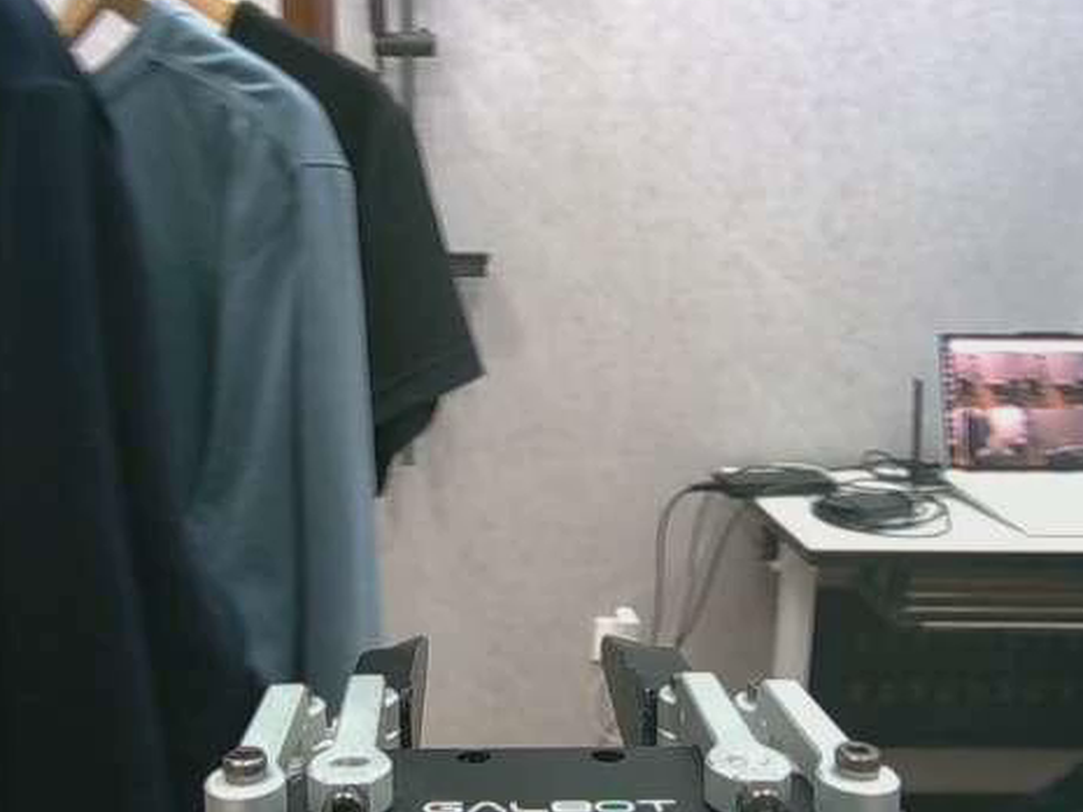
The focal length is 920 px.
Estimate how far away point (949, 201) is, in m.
1.610
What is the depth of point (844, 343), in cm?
166.2
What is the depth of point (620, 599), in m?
1.767
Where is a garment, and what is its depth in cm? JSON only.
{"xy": [243, 191], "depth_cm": 45.1}
